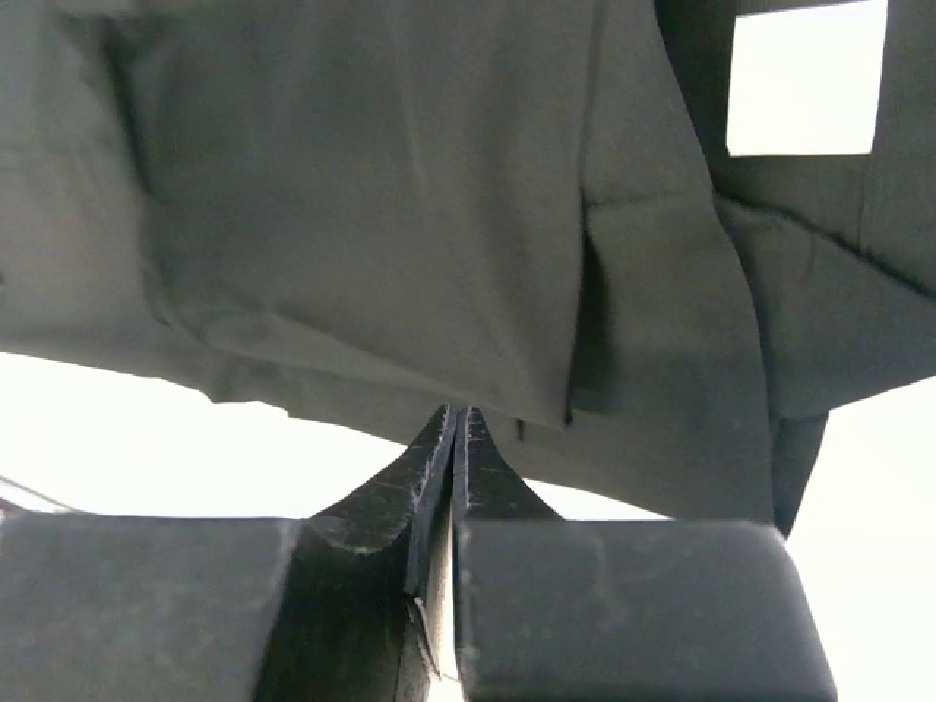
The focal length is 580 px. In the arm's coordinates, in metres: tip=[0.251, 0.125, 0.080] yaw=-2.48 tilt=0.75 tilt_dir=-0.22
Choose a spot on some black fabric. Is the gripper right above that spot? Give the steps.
Black fabric: at (359, 215)
Where the gripper would land: (546, 359)
Error right in the picture ≈ -0.080 m
Error up in the picture ≈ 0.044 m
Picture right, in the arm's axes = (cos(yaw), sin(yaw)) = (cos(-2.48), sin(-2.48)) = (-0.789, -0.614)
Picture up, in the arm's axes = (-sin(yaw), cos(yaw)) = (0.614, -0.789)
Move = error right × picture right + error up × picture up = -0.080 × (-0.789, -0.614) + 0.044 × (0.614, -0.789) = (0.090, 0.014) m
Target = tip + move = (0.251, 0.125) + (0.090, 0.014) = (0.341, 0.139) m
Length of the move = √(0.090² + 0.014²) = 0.091 m
Lined up (within 0.02 m)? 0.091 ≥ 0.02, so no
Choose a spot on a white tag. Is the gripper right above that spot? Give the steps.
White tag: at (805, 95)
Where the gripper would land: (546, 359)
Error right in the picture ≈ 0.065 m
Error up in the picture ≈ 0.080 m
Picture right, in the arm's axes = (cos(yaw), sin(yaw)) = (cos(-2.48), sin(-2.48)) = (-0.789, -0.614)
Picture up, in the arm's axes = (-sin(yaw), cos(yaw)) = (0.614, -0.789)
Move = error right × picture right + error up × picture up = 0.065 × (-0.789, -0.614) + 0.080 × (0.614, -0.789) = (-0.002, -0.103) m
Target = tip + move = (0.251, 0.125) + (-0.002, -0.103) = (0.249, 0.022) m
Length of the move = √((-0.002)² + (-0.103)²) = 0.103 m
Lined up (within 0.02 m)? 0.103 ≥ 0.02, so no
